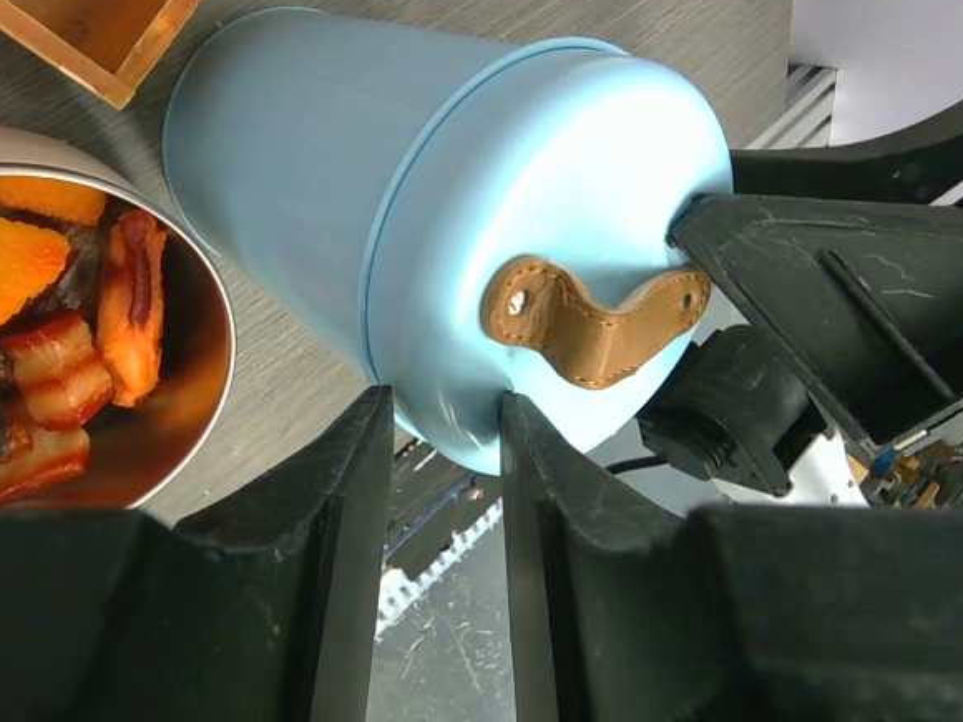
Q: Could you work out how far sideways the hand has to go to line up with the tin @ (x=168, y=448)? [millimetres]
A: Left by 92 millimetres
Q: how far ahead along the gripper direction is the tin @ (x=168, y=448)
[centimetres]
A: 2.4 centimetres
